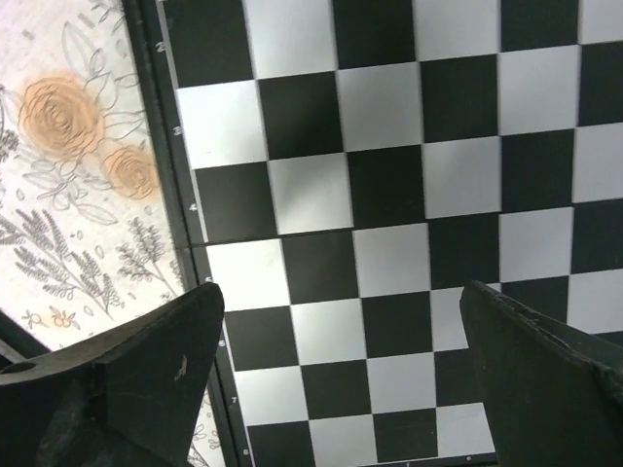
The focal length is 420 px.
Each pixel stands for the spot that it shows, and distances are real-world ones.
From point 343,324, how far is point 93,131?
0.16 m

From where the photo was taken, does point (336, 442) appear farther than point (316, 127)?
Yes

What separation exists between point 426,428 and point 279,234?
14.0cm

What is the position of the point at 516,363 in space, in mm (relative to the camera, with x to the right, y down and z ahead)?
(50, 31, 98)

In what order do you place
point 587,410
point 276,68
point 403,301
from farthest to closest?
1. point 403,301
2. point 276,68
3. point 587,410

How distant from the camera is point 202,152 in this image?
0.662 feet

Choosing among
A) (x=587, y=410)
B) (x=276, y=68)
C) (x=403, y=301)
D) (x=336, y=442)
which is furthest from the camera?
(x=336, y=442)

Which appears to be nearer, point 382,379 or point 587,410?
point 587,410

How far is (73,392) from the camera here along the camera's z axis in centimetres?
7.1

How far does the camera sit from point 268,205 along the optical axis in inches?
8.11

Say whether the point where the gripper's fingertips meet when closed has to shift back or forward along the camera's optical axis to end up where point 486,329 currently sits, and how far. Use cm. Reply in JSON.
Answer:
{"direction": "back", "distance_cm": 3.0}

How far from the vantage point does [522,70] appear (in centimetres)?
18.4

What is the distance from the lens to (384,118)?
0.19 m

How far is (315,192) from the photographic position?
20.3 centimetres

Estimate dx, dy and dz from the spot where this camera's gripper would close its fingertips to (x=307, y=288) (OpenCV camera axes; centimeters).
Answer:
(-1.3, 0.8, 6.7)

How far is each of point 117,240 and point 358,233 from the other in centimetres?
13.0

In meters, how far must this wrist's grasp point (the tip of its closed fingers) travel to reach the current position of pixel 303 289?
0.07

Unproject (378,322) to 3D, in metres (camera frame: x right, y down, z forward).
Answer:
(0.035, 0.047, 0.219)

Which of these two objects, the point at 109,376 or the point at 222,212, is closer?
the point at 109,376

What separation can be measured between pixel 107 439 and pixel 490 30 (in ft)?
0.66

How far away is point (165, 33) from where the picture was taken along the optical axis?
0.626ft

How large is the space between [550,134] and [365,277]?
0.11 m

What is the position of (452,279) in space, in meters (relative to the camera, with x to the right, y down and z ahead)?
(0.072, 0.024, 0.211)

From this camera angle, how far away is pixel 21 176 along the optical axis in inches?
8.90

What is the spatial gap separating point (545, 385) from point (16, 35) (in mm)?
257

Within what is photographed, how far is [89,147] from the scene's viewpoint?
0.723 feet

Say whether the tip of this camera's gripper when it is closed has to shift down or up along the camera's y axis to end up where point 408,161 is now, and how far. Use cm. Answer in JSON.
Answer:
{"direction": "up", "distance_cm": 5.4}
